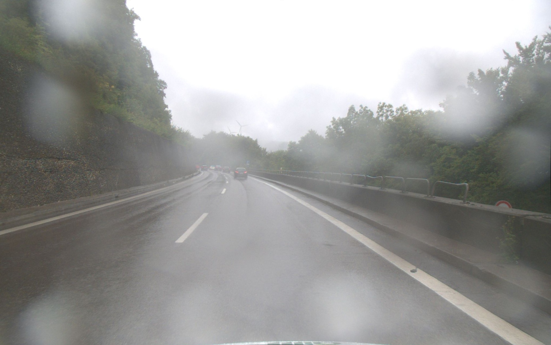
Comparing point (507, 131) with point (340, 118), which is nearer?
point (507, 131)

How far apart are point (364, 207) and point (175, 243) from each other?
870 centimetres

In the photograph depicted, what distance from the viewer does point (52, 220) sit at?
12763mm

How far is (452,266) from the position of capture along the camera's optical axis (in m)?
7.46

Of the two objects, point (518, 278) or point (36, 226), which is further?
point (36, 226)

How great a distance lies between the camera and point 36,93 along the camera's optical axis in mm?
17270

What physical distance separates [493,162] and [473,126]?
15.0ft

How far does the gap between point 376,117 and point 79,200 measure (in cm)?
4635

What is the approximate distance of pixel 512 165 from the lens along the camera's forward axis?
26.8m

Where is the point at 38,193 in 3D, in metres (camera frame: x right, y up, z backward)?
(-7.96, -0.76, -15.28)

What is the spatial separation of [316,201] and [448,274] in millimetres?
15471

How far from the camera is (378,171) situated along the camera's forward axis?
147 feet

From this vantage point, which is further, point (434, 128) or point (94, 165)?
point (434, 128)

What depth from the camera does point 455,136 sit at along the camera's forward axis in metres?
34.4

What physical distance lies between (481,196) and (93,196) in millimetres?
23007

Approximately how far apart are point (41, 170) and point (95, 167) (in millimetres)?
5856

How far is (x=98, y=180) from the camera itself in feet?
71.2

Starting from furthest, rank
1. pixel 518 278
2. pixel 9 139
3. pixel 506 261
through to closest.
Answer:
pixel 9 139 > pixel 506 261 > pixel 518 278

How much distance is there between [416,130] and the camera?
4456 centimetres

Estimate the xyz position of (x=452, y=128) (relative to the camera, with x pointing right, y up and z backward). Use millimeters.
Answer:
(12834, 2912, -34498)

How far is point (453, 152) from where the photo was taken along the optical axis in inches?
1248

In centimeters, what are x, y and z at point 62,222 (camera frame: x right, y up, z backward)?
(-597, -137, -1270)

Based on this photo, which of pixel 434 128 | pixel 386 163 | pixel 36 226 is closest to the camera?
pixel 36 226
